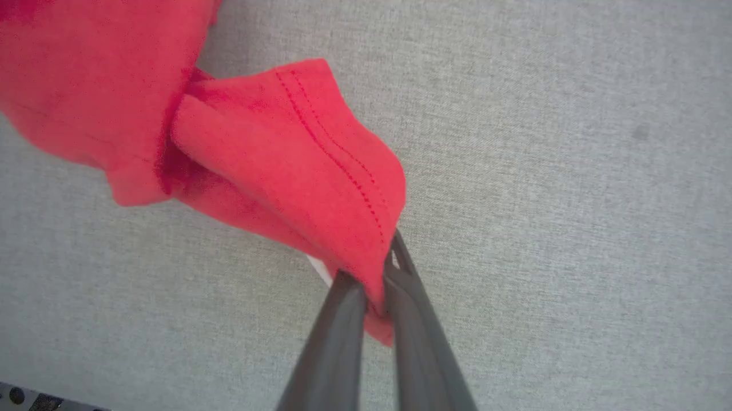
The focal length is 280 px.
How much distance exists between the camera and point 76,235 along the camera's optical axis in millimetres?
135

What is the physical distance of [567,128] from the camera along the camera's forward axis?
13.7 centimetres

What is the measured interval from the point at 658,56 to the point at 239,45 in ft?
0.700

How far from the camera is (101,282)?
136 mm

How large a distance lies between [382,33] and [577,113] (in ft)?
0.340

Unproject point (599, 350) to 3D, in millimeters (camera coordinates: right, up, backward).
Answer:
(123, -78, -145)

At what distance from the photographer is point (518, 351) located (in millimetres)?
145

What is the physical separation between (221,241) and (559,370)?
7.30 inches

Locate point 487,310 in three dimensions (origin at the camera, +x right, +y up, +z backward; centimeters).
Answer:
(6.2, -5.5, -14.4)

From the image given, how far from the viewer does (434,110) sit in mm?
136

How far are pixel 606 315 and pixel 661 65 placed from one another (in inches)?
5.28

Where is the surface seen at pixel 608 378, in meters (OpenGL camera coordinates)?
(0.129, -0.094, -0.146)

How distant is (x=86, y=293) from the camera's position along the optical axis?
0.135 metres

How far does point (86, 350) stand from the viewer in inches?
5.36

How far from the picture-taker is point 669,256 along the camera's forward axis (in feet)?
0.471

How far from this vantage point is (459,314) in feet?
0.471

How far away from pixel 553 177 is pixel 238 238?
15.8 cm

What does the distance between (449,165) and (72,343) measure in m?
0.211
